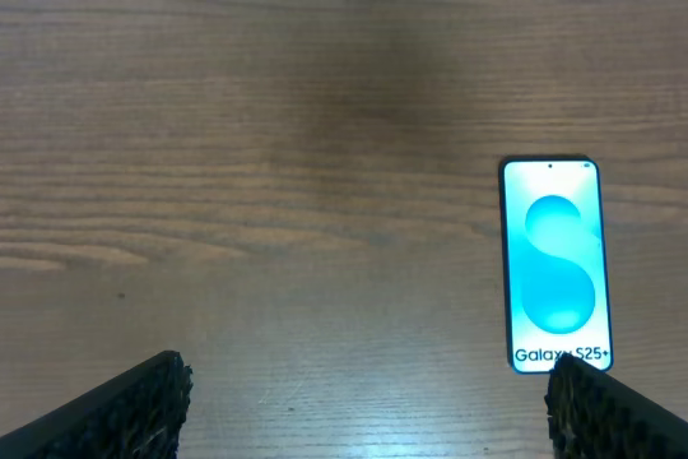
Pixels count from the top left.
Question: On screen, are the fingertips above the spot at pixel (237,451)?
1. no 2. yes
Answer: 2.

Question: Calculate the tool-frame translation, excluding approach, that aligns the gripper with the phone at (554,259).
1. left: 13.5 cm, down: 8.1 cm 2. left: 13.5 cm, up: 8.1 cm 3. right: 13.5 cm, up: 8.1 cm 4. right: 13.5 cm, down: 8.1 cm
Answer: 4.

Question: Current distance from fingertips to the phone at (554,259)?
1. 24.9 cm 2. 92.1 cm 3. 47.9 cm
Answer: 1.

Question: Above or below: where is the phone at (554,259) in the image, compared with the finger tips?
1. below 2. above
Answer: 2.

